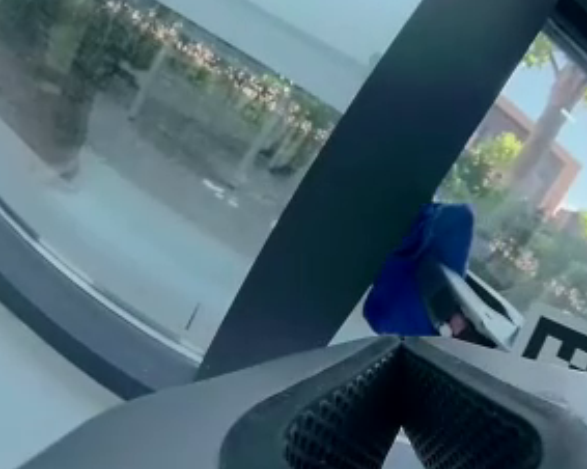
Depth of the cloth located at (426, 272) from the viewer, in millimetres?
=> about 245 millimetres
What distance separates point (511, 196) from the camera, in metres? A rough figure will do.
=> about 0.33 metres
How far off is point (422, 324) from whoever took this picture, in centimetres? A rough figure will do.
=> about 25 centimetres
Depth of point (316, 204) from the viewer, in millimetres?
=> about 205 millimetres
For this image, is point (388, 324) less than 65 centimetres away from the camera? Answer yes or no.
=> yes
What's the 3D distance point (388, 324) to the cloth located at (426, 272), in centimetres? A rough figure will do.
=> about 6 centimetres
